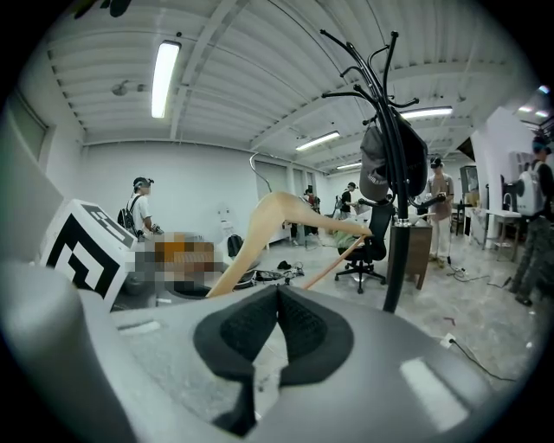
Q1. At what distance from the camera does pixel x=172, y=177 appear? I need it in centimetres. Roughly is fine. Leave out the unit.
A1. 227

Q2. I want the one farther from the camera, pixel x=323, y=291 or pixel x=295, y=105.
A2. pixel x=295, y=105

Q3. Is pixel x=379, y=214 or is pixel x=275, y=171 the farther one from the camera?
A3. pixel x=275, y=171

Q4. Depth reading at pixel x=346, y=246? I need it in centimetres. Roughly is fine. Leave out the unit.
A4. 159

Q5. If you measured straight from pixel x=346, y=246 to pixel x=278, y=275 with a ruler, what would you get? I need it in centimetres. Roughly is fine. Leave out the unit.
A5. 104

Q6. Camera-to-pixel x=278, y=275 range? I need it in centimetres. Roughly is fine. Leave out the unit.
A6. 183

